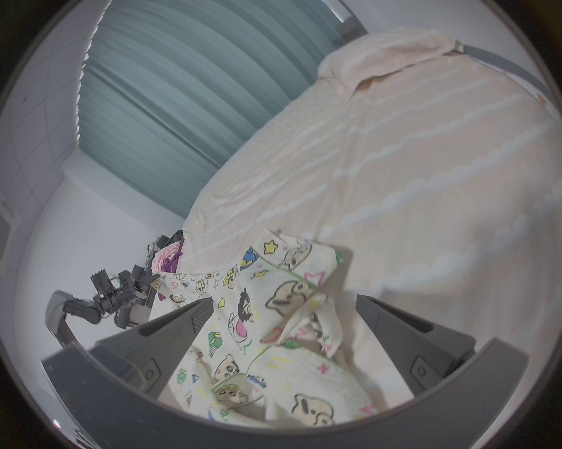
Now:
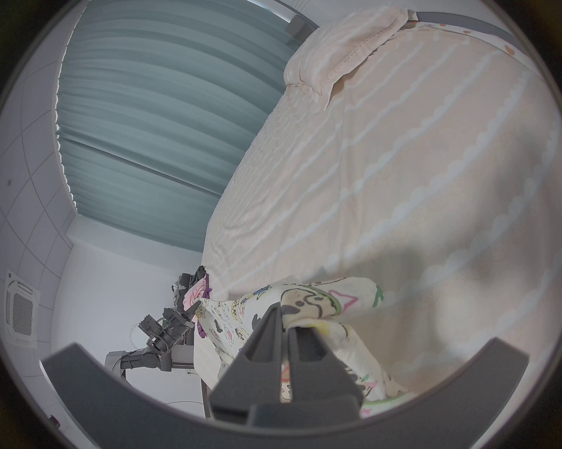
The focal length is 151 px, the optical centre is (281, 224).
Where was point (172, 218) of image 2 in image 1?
[167, 177]
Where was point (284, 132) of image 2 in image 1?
[299, 116]
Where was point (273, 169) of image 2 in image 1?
[277, 147]
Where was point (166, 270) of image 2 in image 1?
[148, 228]
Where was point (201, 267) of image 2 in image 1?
[180, 231]
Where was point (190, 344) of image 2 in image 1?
[149, 307]
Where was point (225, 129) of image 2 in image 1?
[245, 104]
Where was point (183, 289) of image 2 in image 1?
[157, 250]
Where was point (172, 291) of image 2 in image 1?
[147, 250]
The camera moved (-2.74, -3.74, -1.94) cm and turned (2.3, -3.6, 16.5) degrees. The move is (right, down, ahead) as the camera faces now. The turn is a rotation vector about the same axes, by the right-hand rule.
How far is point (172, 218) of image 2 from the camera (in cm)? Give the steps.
In image 1: (167, 177)
Lens distortion: too large to triangulate
Depth by eye ≈ 185.8 cm
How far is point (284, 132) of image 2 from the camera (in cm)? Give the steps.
In image 1: (299, 116)
Lens distortion: too large to triangulate
Depth by eye ≈ 51.7 cm
